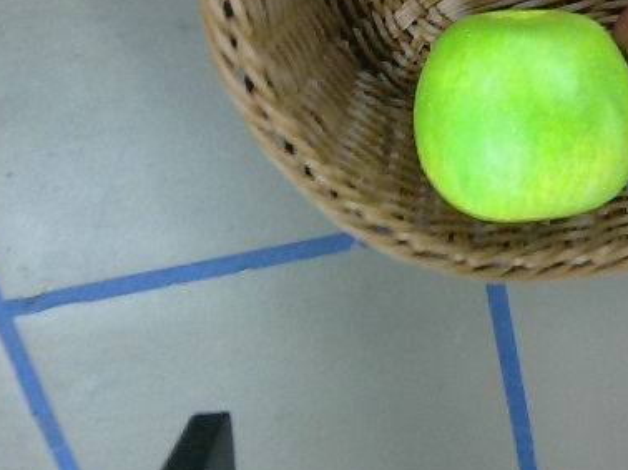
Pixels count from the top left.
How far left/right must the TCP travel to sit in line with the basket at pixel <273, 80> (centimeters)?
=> left by 5.9
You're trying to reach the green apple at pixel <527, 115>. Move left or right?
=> right
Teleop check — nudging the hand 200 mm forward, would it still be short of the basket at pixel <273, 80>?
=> no
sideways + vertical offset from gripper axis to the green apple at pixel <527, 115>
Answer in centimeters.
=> right by 2.7, up by 5.8
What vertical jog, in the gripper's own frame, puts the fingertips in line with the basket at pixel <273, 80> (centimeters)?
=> up by 6.9
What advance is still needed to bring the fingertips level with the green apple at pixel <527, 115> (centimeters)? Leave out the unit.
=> 9.8
